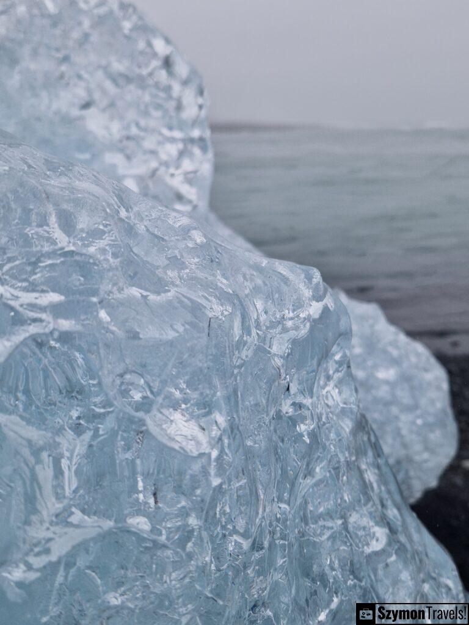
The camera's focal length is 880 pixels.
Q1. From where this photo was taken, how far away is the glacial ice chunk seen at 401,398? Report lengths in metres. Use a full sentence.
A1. From where the picture was taken, the glacial ice chunk seen at 401,398 is about 1.82 metres away.

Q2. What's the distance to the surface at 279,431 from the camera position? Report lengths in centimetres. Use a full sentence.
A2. From the viewpoint of this photo, the surface at 279,431 is 120 centimetres away.

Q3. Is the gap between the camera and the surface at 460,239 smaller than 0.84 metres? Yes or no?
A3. no

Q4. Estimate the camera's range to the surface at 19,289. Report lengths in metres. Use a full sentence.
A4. The surface at 19,289 has a depth from the camera of 1.08 metres.

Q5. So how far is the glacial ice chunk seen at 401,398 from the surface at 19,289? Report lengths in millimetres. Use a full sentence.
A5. The distance from the glacial ice chunk seen at 401,398 to the surface at 19,289 is 982 millimetres.

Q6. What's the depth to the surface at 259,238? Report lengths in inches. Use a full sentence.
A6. Along the camera's viewing axis, the surface at 259,238 is 82 inches out.

